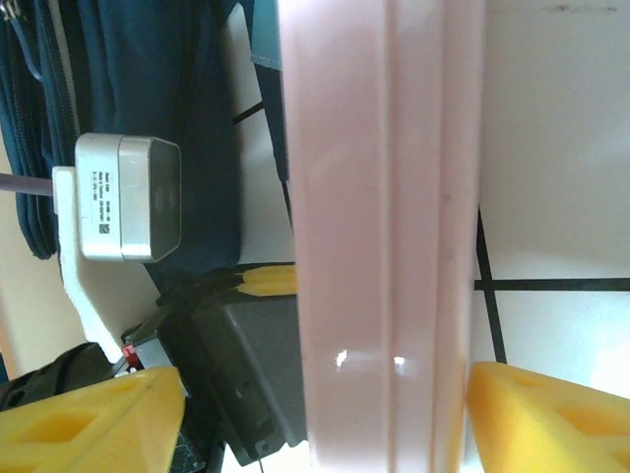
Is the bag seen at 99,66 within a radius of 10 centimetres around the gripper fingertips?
nope
